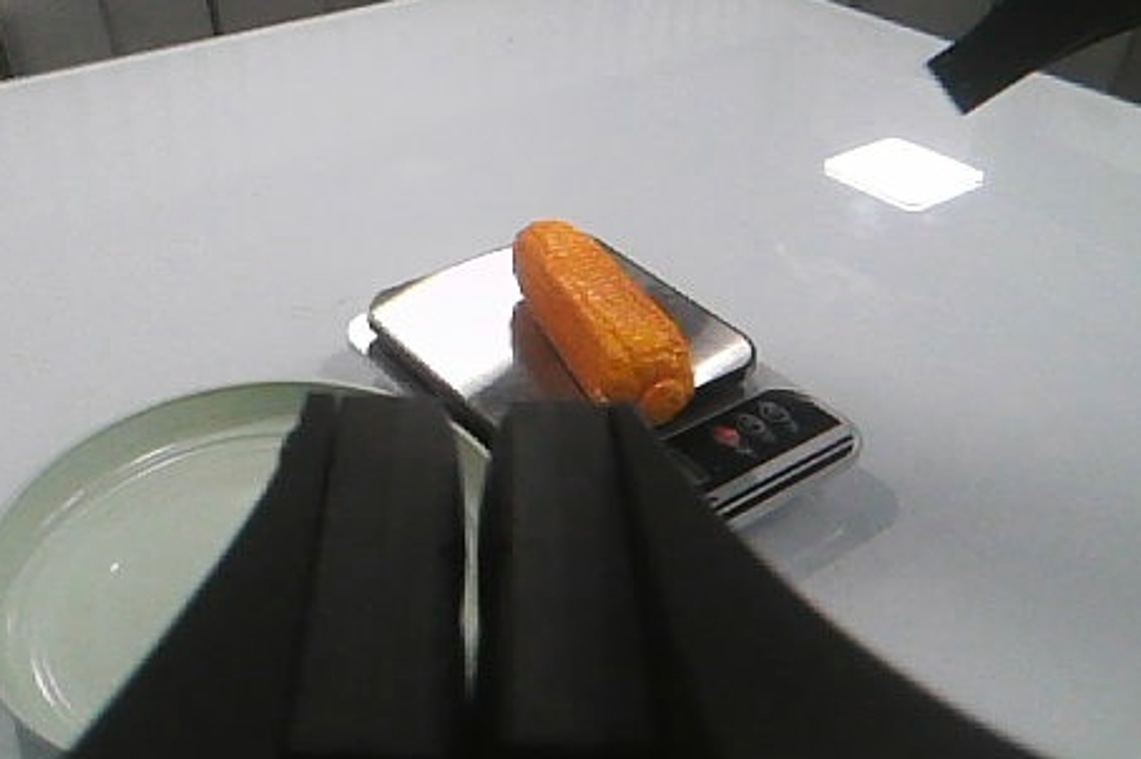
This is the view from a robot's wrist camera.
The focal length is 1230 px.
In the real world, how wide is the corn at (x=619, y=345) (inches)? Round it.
About 2 in.
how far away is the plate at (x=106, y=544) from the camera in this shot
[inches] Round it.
About 19 in.
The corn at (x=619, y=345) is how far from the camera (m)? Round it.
About 0.49 m.
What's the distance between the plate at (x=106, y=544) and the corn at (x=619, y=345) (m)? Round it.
About 0.21 m.
